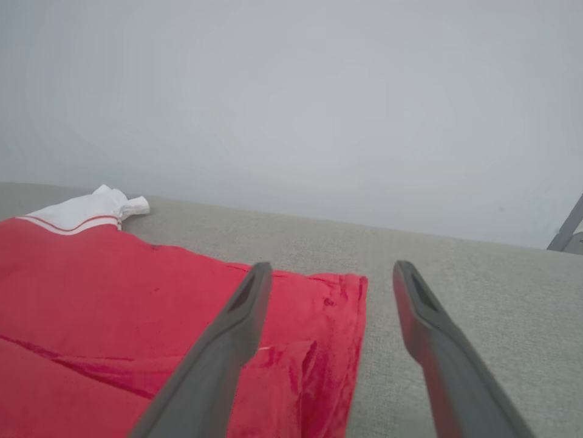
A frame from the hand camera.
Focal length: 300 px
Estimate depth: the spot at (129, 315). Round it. Approximately 26 centimetres.
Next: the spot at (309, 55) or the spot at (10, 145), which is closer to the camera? Looks like the spot at (309, 55).
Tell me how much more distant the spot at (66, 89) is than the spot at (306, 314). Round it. My estimate is 21 centimetres.
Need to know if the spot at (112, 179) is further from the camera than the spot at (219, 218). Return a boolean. True
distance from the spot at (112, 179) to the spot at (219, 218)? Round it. It comes to 29 centimetres.
